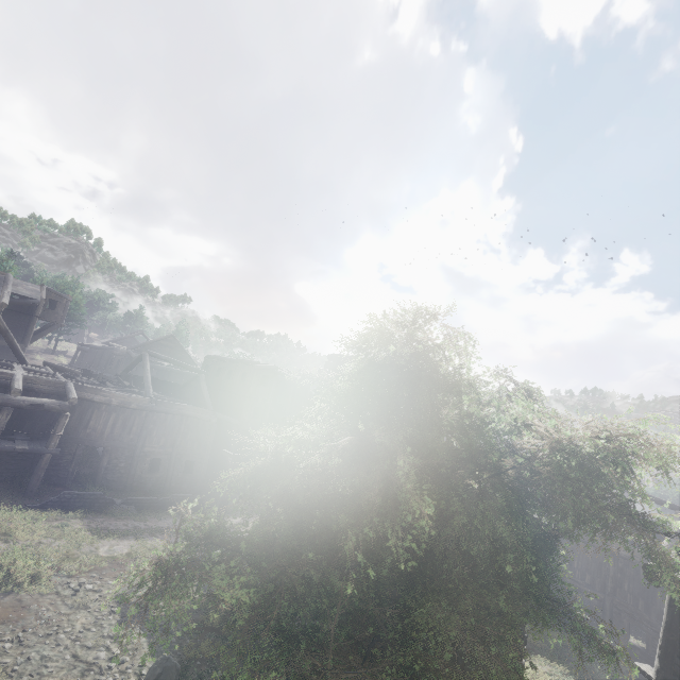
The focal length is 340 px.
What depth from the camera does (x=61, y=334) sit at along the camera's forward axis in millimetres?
47688

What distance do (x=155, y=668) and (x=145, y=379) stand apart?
760 inches

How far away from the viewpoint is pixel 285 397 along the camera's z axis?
34.5 metres

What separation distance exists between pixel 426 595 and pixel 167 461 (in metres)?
22.3

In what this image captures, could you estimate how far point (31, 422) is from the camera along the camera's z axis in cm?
1844

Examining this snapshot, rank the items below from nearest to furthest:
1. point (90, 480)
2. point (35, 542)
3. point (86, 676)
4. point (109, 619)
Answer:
point (86, 676)
point (109, 619)
point (35, 542)
point (90, 480)

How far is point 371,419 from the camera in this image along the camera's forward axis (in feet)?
26.6

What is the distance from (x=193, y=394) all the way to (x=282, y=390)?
330 inches

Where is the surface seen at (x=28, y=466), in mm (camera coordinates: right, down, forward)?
(-16839, 6856, 18359)

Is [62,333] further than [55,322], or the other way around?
[62,333]

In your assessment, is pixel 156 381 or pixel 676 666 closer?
pixel 676 666

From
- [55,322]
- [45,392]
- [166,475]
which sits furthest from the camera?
[55,322]

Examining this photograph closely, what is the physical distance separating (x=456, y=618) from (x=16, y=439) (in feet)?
70.5

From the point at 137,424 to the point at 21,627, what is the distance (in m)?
14.0

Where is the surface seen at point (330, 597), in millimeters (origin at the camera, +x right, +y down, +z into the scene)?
(-163, 4653, 6141)

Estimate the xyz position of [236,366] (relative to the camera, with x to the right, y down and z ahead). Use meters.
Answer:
(-9.44, 2.37, 30.98)

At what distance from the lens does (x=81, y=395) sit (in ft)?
65.5

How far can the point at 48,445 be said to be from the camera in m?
17.3

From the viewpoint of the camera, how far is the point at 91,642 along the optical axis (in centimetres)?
944

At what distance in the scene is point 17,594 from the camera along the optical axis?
1038cm

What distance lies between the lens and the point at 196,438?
2506cm

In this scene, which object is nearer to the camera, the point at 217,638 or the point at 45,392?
the point at 217,638

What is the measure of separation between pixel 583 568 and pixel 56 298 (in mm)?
47981
